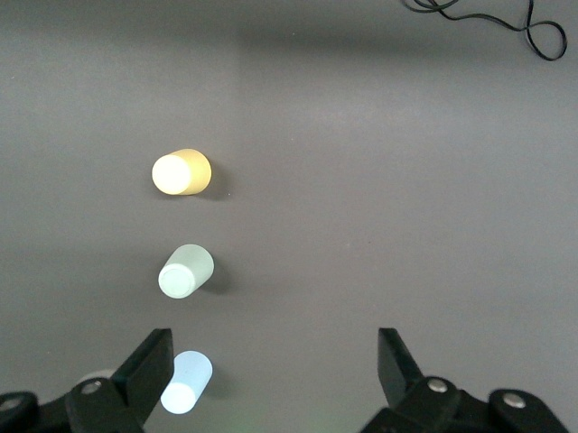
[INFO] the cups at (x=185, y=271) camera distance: 0.52 metres
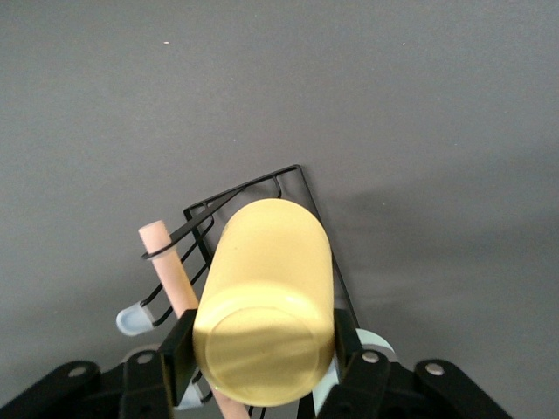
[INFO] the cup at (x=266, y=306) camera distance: 0.13 metres
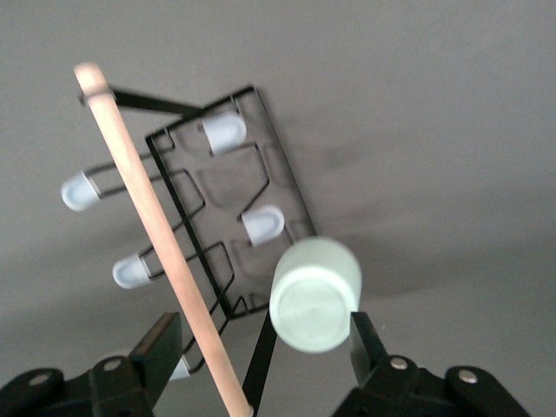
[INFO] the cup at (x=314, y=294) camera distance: 0.21 metres
